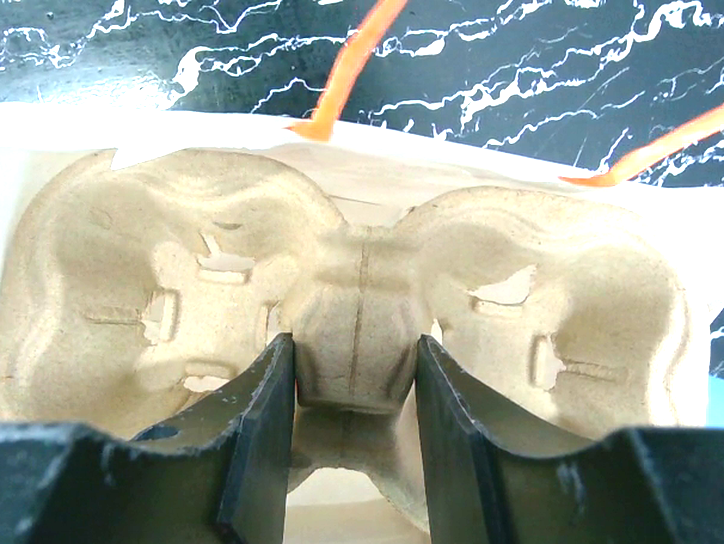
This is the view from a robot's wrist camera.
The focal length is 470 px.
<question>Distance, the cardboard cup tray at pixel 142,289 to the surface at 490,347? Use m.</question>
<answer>0.128 metres</answer>
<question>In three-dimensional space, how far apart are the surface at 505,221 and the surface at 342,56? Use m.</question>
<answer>0.268 metres</answer>
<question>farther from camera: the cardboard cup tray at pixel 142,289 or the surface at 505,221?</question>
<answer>the cardboard cup tray at pixel 142,289</answer>
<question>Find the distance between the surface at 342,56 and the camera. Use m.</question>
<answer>0.357 metres</answer>
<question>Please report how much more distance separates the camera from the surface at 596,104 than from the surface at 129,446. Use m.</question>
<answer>0.395 metres</answer>
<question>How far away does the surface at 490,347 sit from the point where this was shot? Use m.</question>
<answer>0.175 metres</answer>
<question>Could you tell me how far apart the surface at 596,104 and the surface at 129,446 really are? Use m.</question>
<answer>0.492 metres</answer>
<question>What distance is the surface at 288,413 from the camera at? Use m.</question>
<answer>0.111 metres</answer>
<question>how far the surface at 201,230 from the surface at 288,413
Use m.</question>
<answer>0.074 metres</answer>
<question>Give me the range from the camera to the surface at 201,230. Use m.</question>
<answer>0.155 metres</answer>
